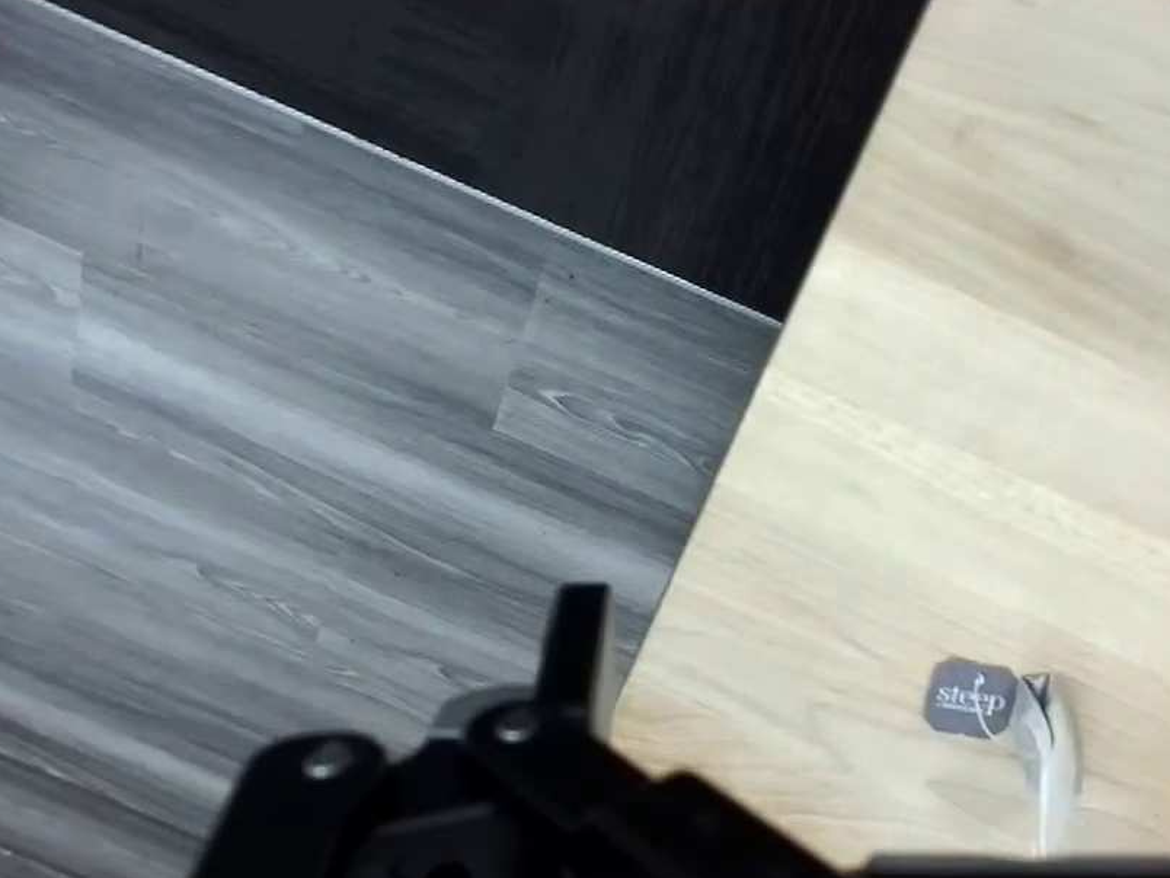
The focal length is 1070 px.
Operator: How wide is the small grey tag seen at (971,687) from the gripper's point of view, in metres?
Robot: 0.028 m
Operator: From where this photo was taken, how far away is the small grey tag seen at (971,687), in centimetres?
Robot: 34.8 cm
